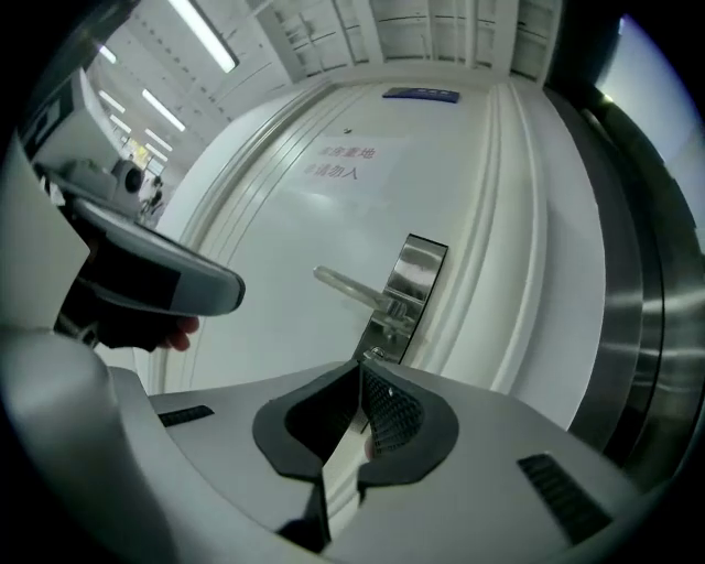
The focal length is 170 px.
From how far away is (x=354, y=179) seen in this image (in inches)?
13.70

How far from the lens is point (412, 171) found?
31.1 centimetres

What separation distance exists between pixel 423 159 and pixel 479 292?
31.5cm

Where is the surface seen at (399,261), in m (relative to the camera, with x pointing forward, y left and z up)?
(0.263, -0.070, 0.030)

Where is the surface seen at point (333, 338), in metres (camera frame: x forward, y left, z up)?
(0.267, 0.038, -0.098)

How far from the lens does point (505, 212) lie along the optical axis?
0.660ft

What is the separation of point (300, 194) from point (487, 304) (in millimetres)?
448

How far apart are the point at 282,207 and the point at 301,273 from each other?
0.679 feet

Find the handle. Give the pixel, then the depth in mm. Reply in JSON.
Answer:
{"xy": [350, 292], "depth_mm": 211}

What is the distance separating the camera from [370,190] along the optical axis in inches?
12.83

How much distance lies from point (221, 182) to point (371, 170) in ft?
2.021

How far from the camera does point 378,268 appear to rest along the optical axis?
0.276 meters

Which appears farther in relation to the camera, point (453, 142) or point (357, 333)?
point (453, 142)

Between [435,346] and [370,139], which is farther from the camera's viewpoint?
[370,139]

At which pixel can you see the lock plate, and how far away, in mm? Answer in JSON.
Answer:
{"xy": [412, 285], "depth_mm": 245}

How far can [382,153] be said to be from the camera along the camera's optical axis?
349mm

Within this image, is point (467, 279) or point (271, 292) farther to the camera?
point (271, 292)

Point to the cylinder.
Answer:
(372, 356)

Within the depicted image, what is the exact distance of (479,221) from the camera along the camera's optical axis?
0.219 meters

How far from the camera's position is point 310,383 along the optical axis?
0.074m
